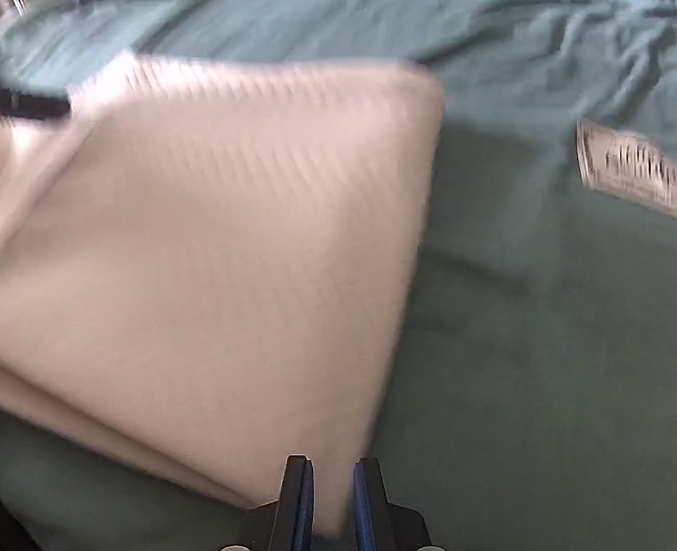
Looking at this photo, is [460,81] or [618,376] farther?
[460,81]

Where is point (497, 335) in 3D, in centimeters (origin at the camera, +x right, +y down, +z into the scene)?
(6.6, 2.3, 17.8)

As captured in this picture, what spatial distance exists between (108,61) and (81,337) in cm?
35.7

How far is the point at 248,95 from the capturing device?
23.2 cm

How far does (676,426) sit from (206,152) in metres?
0.252

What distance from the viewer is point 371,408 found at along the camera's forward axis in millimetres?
149

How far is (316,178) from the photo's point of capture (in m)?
0.196

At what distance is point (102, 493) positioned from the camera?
157 mm

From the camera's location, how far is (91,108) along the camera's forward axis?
0.833ft

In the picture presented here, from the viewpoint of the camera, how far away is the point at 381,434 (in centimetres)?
15.7

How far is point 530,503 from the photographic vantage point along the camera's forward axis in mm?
137

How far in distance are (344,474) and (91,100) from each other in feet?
0.934

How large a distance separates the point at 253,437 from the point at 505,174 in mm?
190

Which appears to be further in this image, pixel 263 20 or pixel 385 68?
pixel 263 20

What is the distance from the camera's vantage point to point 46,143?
249 mm

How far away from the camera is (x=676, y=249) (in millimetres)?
201

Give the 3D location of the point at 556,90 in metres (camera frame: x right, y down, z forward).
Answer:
(0.165, -0.149, 0.300)

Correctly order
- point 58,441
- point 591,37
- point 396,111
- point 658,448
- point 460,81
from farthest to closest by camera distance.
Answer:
1. point 591,37
2. point 460,81
3. point 396,111
4. point 58,441
5. point 658,448

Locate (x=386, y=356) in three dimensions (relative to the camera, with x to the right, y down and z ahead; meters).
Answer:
(0.017, 0.029, 0.159)

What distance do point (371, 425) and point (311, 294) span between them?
0.166ft

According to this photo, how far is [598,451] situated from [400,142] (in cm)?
16.0

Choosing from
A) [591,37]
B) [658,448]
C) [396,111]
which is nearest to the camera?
[658,448]

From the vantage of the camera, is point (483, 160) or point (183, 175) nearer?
point (183, 175)
